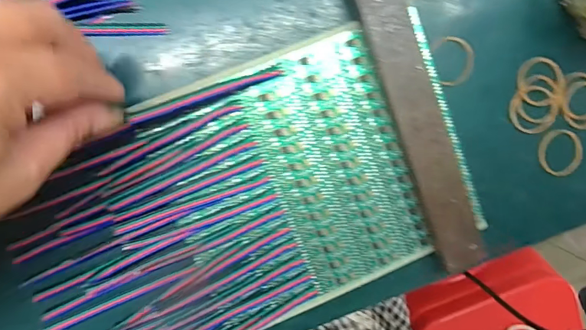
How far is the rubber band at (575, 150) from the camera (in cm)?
29.5
